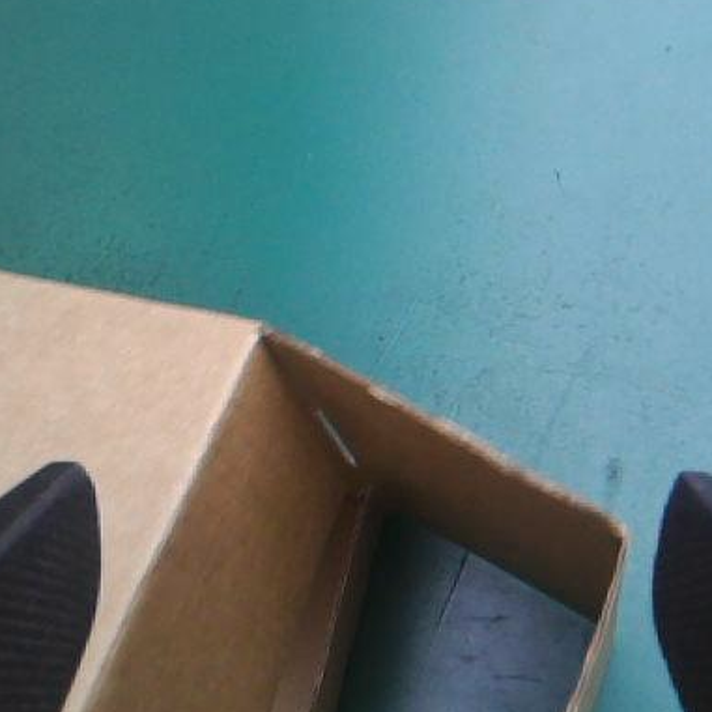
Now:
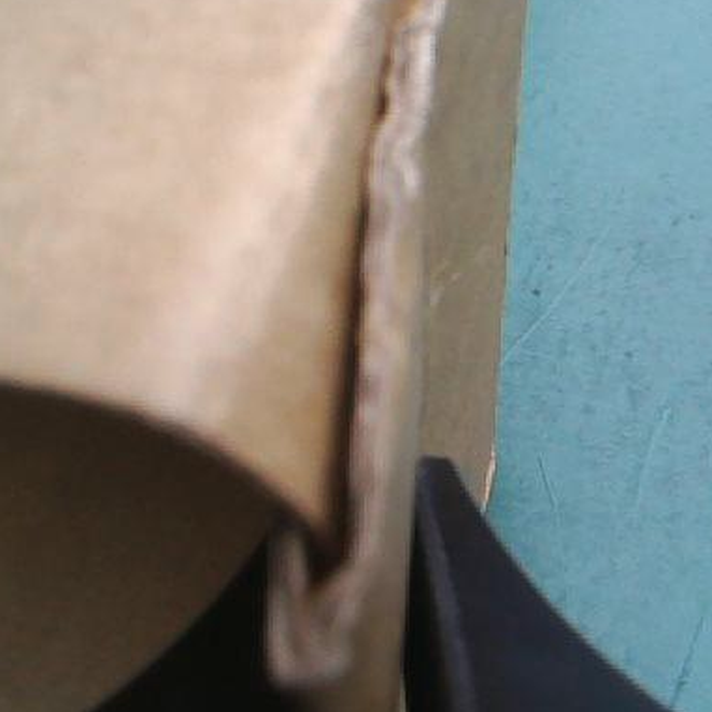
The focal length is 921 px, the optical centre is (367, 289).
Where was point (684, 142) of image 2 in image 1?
[466, 223]
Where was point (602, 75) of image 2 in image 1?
[415, 179]
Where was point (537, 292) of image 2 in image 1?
[381, 338]
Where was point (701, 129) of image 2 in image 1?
[477, 212]
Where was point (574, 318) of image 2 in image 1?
[402, 352]
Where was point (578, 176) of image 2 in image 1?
[402, 255]
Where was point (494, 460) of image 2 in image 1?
hidden
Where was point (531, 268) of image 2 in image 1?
[376, 322]
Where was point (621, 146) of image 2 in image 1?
[428, 230]
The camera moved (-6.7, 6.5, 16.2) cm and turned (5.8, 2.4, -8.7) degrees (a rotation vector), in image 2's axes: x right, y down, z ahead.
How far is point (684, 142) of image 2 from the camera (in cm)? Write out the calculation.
Match in image 1: (466, 223)
Lens distortion: small
Without the rotation = (466, 223) rotated by (-5.8, -2.4, 8.7) degrees = (429, 329)
Parallax in x = 429 - 684 = -255 px
Pixels from centre = 429 - 367 = 62 px
Depth = (focal length · move right - pixels from centre · move ahead) / parallax = (921 · (-6.7) - 62 · 16.2) / (-255) = (-6170.7 - 1004.4) / (-255) = -7175.1 / (-255) = 28.1 cm
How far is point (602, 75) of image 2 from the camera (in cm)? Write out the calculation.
Match in image 1: (415, 179)
Lens distortion: small
Without the rotation = (415, 179) rotated by (-5.8, -2.4, 8.7) degrees = (385, 278)
Parallax in x = 385 - 602 = -217 px
Pixels from centre = 385 - 367 = 18 px
Depth = (focal length · move right - pixels from centre · move ahead) / parallax = (921 · (-6.7) - 18 · 16.2) / (-217) = (-6170.7 - 291.6) / (-217) = -6462.3 / (-217) = 29.8 cm
